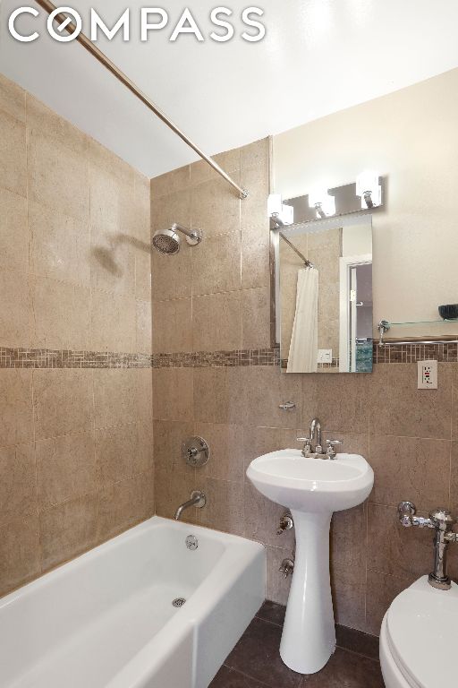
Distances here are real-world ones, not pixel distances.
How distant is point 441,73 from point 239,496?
2.12 metres

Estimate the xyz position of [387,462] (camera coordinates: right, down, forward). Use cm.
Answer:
(68, 51, 152)

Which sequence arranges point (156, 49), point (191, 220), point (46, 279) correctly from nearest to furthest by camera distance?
point (156, 49) < point (46, 279) < point (191, 220)

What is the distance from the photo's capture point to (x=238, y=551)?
1.71m

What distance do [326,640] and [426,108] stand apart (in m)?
2.23

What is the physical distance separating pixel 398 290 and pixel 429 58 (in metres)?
0.90

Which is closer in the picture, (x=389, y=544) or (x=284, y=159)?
(x=389, y=544)

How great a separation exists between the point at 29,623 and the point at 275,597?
3.63 feet

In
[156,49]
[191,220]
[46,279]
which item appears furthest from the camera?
[191,220]

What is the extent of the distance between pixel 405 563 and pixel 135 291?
188 centimetres

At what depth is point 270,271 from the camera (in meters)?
1.81

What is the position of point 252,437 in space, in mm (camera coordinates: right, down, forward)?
(122, 482, 1833)

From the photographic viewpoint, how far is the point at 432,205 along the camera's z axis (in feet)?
4.84

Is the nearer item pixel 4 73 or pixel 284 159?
pixel 4 73

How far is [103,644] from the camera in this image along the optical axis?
4.99 feet

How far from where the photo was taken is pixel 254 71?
1450mm

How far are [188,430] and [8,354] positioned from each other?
1.00m

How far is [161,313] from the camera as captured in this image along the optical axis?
216 cm

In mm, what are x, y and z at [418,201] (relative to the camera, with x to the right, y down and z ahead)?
(798, -601, 1499)

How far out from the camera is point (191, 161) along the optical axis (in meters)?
2.05

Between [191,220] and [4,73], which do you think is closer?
[4,73]

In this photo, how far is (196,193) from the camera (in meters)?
2.05

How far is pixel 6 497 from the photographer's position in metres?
1.40
